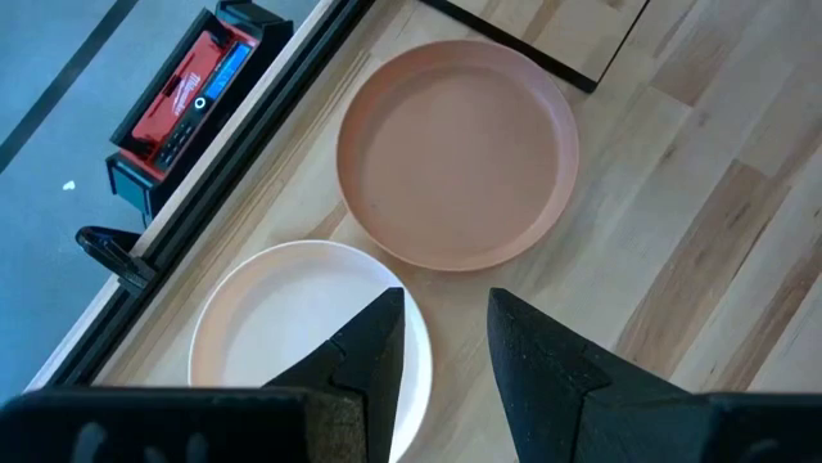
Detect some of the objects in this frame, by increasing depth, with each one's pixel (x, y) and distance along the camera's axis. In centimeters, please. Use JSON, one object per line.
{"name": "black clamp", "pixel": [109, 247], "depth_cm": 33.2}
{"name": "white plate", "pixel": [287, 300], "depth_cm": 33.7}
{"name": "red electronic device", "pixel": [222, 55], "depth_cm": 92.3}

